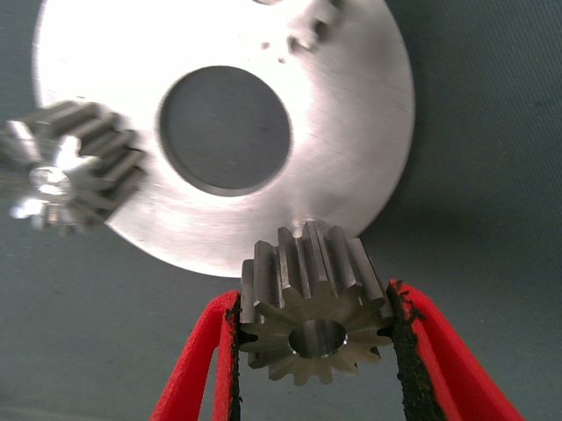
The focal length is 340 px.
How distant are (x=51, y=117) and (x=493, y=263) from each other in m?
0.188

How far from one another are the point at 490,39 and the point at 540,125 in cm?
4.0

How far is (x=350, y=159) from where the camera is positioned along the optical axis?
130 mm

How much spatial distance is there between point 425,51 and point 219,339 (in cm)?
11.3

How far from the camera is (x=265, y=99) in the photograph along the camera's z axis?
124 millimetres

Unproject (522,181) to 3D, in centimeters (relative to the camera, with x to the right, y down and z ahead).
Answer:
(9.9, -1.0, 13.9)

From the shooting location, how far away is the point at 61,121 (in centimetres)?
10.3

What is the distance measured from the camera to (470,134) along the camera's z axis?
0.130 metres

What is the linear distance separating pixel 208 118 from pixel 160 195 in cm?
3.8

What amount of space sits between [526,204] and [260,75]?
0.408 feet

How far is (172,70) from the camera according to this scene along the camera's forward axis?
11.5cm

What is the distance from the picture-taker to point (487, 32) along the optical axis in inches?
4.47

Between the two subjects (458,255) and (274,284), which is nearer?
(274,284)

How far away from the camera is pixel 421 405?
67mm

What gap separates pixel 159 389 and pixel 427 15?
245mm

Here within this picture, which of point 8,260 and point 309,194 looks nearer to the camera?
point 309,194

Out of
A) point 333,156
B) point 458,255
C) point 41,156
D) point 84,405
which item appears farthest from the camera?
point 84,405

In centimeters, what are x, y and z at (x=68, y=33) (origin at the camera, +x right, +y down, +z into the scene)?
(-7.1, -5.7, 11.0)

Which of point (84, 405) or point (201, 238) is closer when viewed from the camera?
point (201, 238)

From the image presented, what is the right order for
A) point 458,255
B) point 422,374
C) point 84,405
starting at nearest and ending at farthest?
point 422,374, point 458,255, point 84,405

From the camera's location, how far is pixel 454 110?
126 mm

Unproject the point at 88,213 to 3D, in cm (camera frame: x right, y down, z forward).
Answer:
(-6.6, 0.3, 11.1)

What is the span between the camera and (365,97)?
0.389ft
